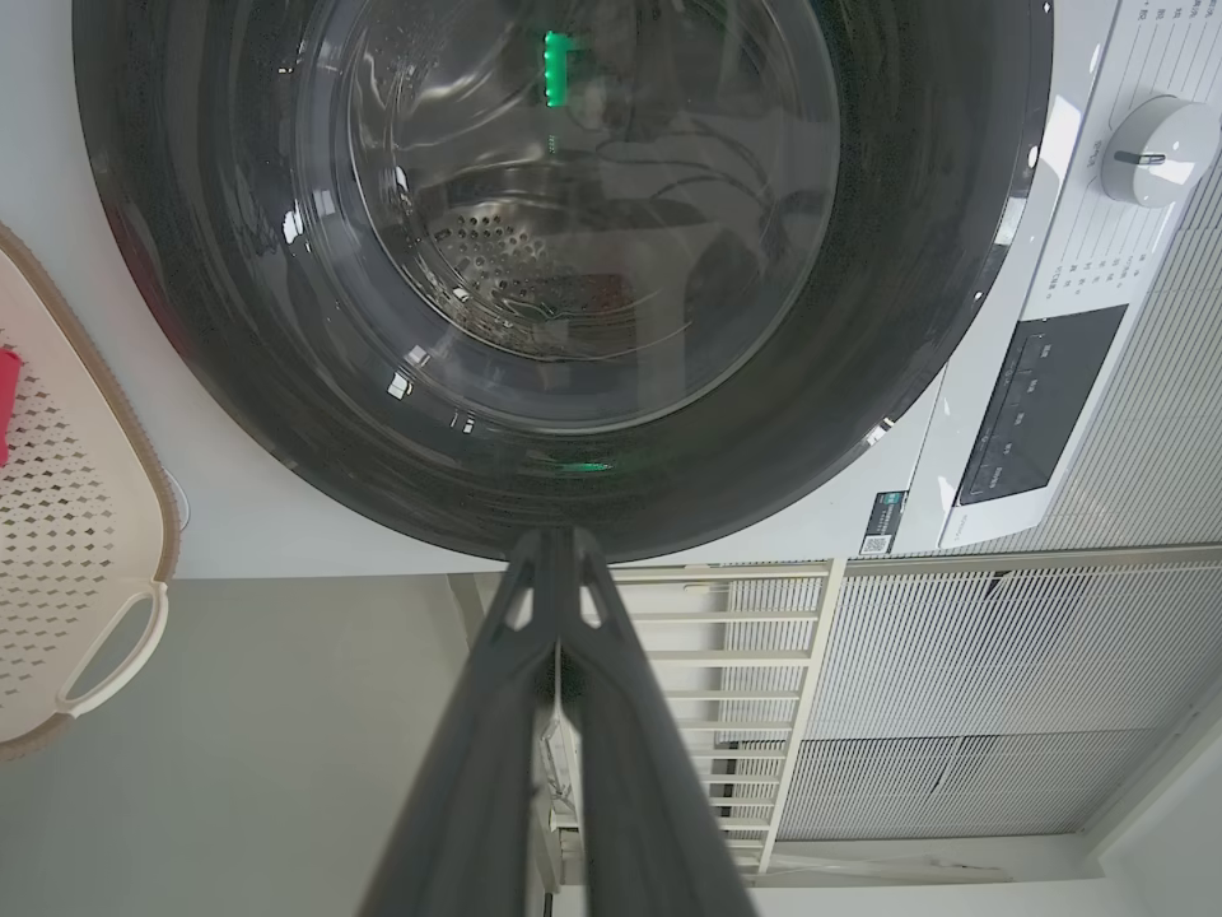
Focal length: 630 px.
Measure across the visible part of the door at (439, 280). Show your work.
Physical span ≈ 46.5 cm
Opposite edges: (135, 280), (992, 280)
Span in the image = 992 − 135 = 857 px
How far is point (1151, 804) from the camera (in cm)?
185.5
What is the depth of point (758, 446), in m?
0.396
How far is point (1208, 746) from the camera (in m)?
1.687
